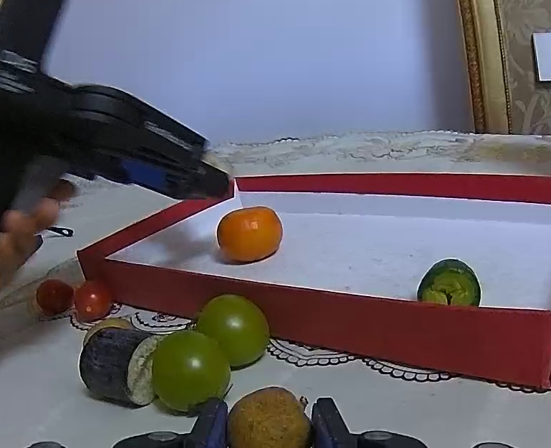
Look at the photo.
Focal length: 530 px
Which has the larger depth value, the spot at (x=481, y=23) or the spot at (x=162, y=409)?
The spot at (x=481, y=23)

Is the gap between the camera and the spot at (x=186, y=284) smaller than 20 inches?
Yes

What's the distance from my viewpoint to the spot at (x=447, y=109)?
40.3 inches

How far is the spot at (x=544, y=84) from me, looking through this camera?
33.7 inches

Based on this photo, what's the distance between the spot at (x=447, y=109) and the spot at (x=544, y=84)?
8.6 inches

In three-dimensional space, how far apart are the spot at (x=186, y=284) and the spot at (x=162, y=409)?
3.3 inches

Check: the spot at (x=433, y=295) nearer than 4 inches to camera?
No

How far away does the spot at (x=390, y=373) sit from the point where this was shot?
8.6 inches

